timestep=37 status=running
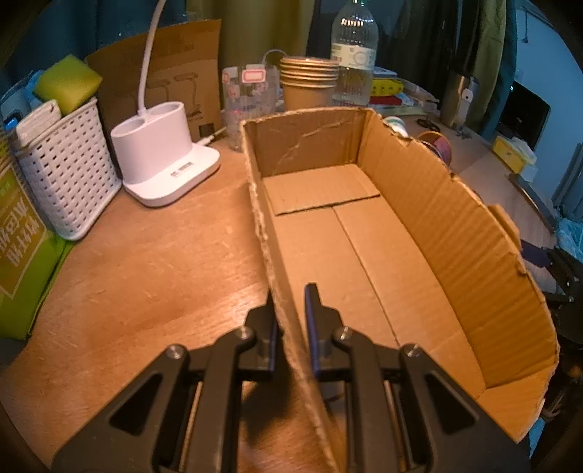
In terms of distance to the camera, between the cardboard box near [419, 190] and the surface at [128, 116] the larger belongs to the surface at [128, 116].
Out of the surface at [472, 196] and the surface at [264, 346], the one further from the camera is the surface at [472, 196].
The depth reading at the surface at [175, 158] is 21.6 centimeters.
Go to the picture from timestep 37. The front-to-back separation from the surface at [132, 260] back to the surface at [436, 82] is 30.9 centimeters.
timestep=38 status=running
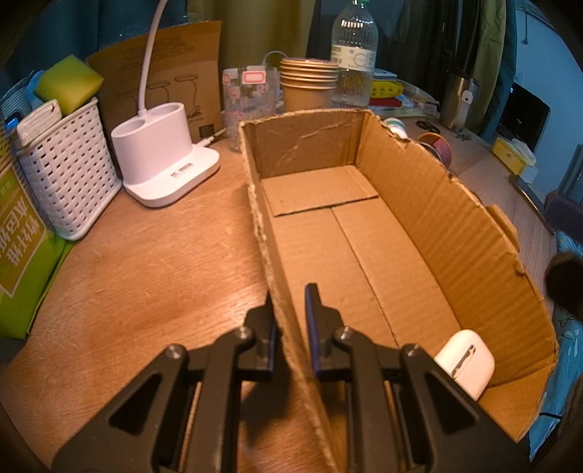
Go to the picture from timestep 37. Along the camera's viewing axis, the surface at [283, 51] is 30.9 centimeters out.
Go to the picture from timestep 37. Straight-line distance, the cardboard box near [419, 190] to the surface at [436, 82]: 65.2 centimeters.
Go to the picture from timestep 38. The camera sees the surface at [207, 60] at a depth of 19.3 centimeters.
